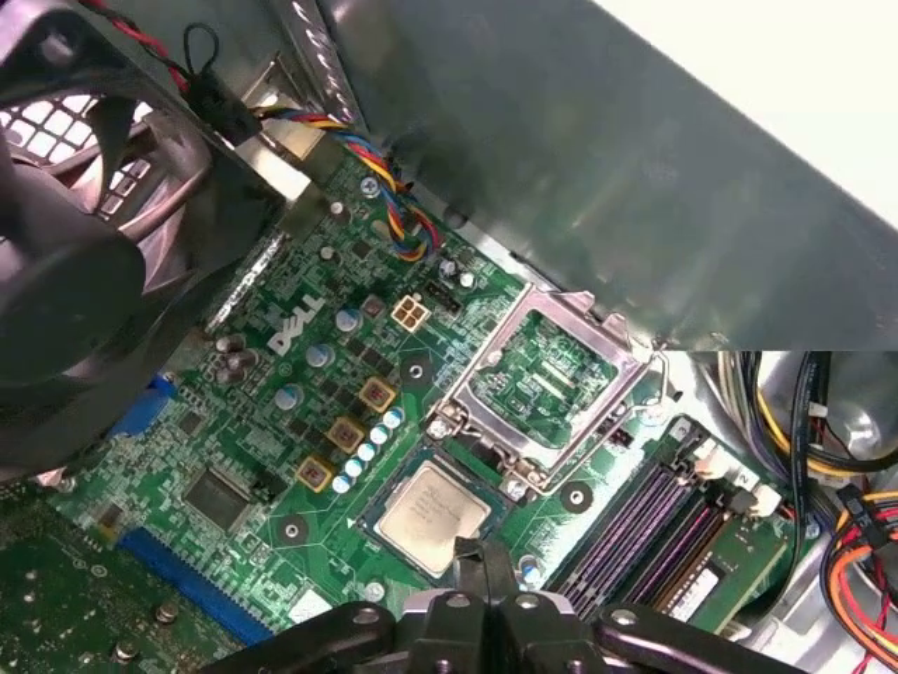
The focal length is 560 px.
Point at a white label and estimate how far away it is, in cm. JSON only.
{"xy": [300, 316], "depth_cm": 20.7}
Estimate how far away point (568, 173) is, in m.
0.11
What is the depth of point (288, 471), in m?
0.21
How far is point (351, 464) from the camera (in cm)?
19.8
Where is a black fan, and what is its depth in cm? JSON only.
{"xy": [104, 287], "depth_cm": 11.3}
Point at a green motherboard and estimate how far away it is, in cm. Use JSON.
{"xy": [291, 476], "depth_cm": 20.7}
